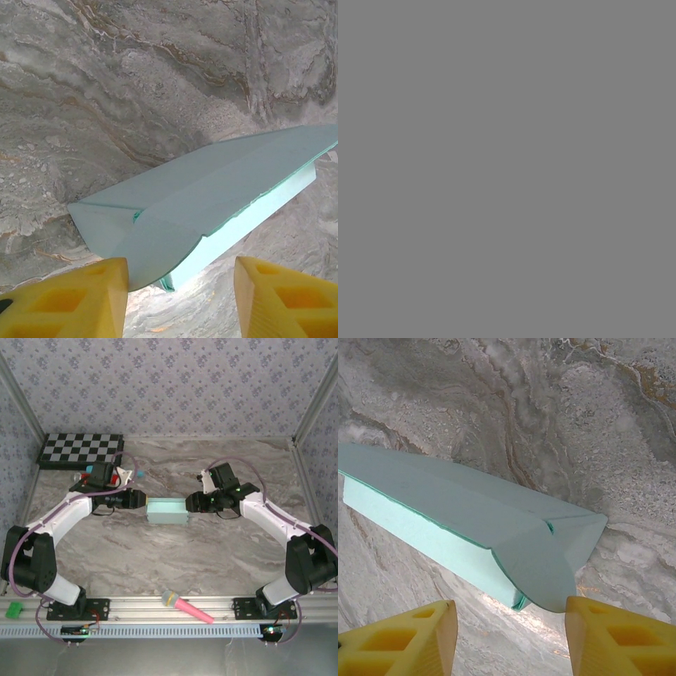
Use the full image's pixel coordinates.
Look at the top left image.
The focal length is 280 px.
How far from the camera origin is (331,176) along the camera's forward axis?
426 mm

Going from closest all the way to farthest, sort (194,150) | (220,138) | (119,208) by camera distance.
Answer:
(119,208)
(194,150)
(220,138)

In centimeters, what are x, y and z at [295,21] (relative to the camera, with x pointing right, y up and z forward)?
(19.6, 22.6, 41.6)

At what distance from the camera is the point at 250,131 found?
0.328 metres

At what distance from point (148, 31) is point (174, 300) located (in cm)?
24.9

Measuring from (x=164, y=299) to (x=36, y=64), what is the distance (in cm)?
21.3

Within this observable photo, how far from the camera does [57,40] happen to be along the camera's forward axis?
0.695 ft

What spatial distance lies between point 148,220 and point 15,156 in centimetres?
12.1

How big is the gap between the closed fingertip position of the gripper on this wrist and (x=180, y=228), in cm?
1.7

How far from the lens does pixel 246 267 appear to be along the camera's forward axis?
7.9cm

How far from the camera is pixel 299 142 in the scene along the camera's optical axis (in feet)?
0.589

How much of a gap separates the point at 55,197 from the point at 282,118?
0.301m

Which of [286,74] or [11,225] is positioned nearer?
[11,225]

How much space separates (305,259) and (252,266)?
1.105ft

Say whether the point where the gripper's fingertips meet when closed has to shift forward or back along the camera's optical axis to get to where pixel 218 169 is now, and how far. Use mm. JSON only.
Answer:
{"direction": "forward", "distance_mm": 74}

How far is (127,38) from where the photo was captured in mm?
246

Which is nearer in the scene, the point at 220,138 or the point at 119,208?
the point at 119,208

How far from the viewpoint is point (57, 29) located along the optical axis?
0.699ft

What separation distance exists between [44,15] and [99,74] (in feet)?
0.186

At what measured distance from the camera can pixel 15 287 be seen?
0.180 meters

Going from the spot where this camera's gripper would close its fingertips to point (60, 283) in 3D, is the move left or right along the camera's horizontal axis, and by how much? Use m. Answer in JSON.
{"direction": "left", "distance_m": 0.032}

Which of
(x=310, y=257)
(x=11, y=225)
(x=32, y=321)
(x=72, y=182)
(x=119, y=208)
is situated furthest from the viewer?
(x=310, y=257)

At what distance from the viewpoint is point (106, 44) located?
0.768 ft

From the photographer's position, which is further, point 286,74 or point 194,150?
point 286,74

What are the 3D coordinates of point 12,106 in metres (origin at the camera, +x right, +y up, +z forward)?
(-0.107, 0.043, 0.190)

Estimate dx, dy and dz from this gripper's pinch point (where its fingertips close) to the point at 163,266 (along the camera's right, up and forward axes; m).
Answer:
(-0.006, 0.002, 0.000)

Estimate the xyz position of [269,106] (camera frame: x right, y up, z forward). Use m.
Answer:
(0.130, 0.081, 0.353)
